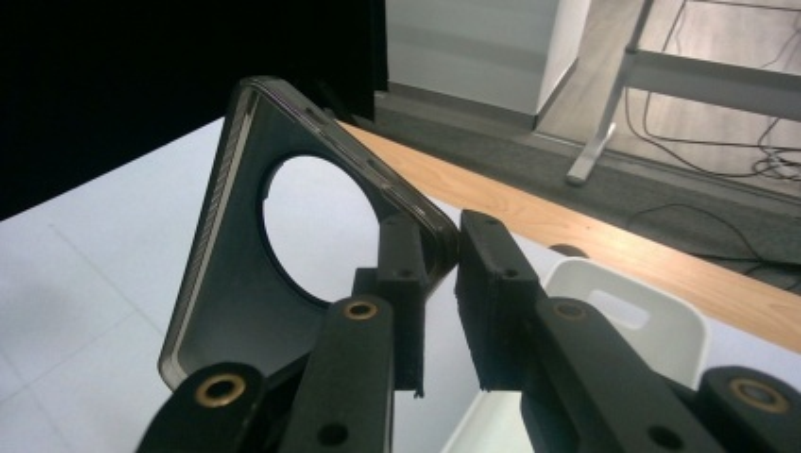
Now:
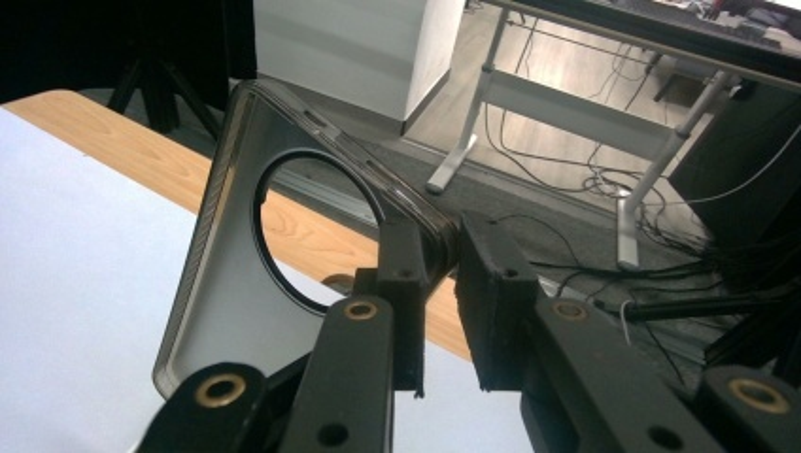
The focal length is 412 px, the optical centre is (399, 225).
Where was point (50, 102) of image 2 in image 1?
hidden
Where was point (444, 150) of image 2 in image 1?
[581, 141]
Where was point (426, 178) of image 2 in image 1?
[564, 170]
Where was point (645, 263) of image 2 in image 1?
out of view
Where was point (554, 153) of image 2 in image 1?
[711, 136]
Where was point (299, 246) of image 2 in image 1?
[515, 220]
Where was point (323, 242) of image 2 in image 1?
[536, 216]
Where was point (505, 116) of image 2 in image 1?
[649, 99]
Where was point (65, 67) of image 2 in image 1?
hidden
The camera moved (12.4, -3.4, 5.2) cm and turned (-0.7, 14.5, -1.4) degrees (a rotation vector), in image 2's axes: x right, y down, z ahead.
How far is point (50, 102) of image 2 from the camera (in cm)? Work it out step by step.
Match in image 1: hidden, so can't triangulate
Depth by eye ≈ 57.6 cm
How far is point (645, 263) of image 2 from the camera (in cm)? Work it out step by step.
Match in image 1: out of view, so can't triangulate
Depth by eye ≈ 150.5 cm
